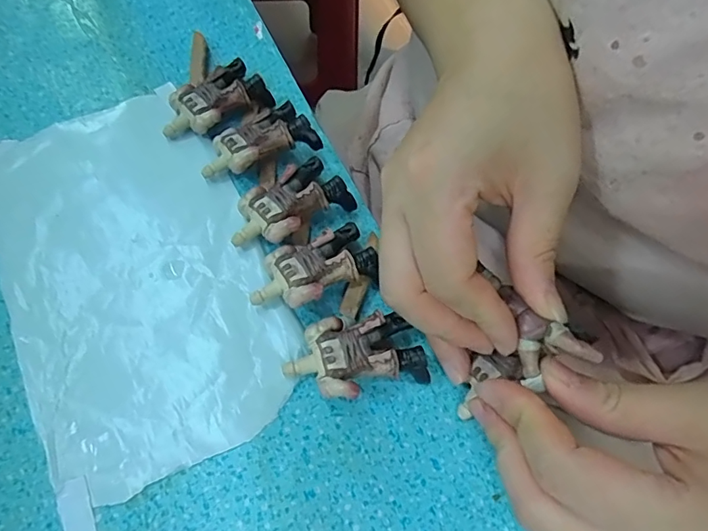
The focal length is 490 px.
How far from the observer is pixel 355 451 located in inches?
8.07

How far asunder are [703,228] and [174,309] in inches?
8.49

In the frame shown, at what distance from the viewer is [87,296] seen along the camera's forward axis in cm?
22.0

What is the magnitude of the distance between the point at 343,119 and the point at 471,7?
0.230 meters

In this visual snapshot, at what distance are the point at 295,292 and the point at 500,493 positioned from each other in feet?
0.391

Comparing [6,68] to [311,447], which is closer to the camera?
[311,447]

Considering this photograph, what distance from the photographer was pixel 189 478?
0.637ft

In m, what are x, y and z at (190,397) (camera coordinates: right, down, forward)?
(-0.070, 0.057, 0.205)

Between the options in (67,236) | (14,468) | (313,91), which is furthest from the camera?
(313,91)

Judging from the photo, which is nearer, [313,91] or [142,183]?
[142,183]

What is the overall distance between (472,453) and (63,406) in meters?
0.175

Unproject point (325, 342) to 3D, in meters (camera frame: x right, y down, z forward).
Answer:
(-0.013, 0.033, 0.211)

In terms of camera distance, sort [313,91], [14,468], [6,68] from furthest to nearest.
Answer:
[313,91], [6,68], [14,468]

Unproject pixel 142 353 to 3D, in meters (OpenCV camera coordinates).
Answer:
(-0.095, 0.039, 0.212)

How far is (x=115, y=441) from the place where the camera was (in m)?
0.194

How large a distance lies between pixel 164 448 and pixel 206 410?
0.022 metres

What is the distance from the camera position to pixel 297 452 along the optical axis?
0.664ft

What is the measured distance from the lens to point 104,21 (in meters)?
0.294

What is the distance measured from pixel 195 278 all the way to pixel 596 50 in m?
0.189

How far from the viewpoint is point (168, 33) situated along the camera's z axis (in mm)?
297

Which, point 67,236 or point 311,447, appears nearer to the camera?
point 311,447

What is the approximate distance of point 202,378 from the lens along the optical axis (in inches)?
8.23

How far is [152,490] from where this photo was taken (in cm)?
19.0
